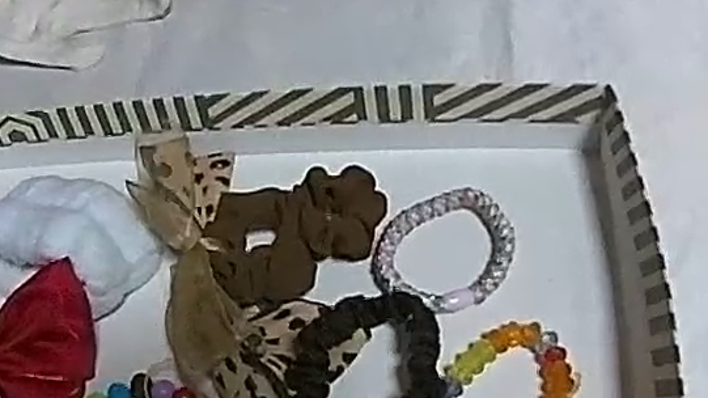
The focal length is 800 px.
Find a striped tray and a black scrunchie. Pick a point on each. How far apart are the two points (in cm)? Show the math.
Striped tray: at (589, 274), depth: about 29.2 cm
Black scrunchie: at (401, 309), depth: about 29.0 cm
Gap in the image plane: about 7.6 cm
Depth gap = 29.2 - 29.0 = 0.2 cm
Distance = sqrt(gap in the image plane^2 + depth gap^2) = sqrt(7.6^2 + 0.2^2) = 7.6 cm
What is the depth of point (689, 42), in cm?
37.4
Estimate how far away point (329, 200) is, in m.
0.319
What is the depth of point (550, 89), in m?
0.314
